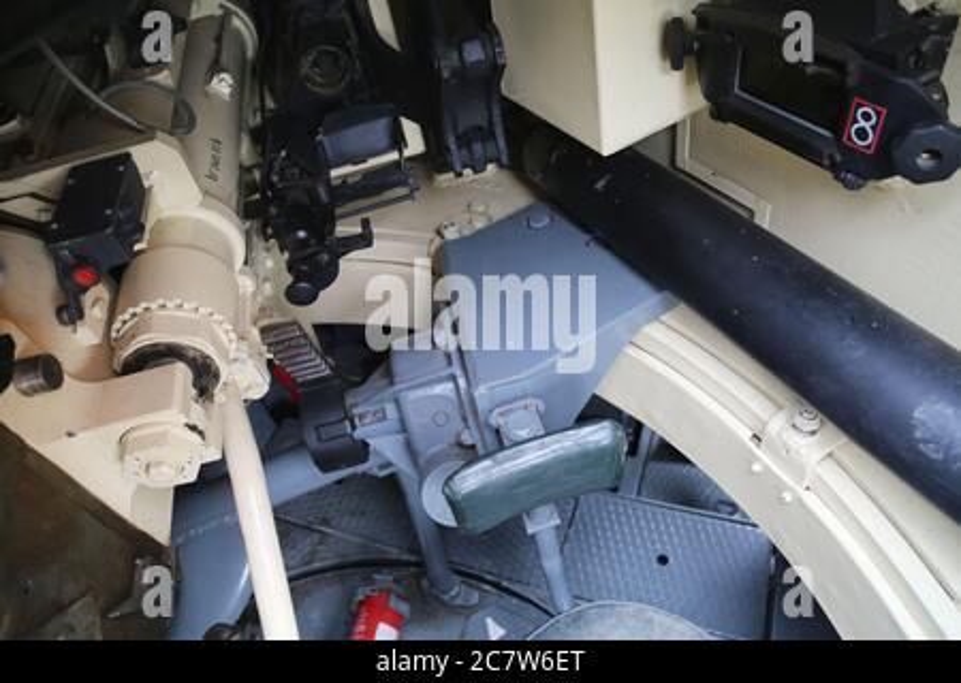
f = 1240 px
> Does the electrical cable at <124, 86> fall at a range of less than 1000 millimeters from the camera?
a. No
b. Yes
a
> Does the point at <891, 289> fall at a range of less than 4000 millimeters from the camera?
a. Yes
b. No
a
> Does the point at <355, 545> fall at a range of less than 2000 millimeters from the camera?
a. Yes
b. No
b
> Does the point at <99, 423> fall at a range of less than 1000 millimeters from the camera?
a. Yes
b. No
b
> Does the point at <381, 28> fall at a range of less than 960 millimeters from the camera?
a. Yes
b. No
b
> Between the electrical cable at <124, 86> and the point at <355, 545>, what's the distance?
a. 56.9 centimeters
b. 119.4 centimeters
b
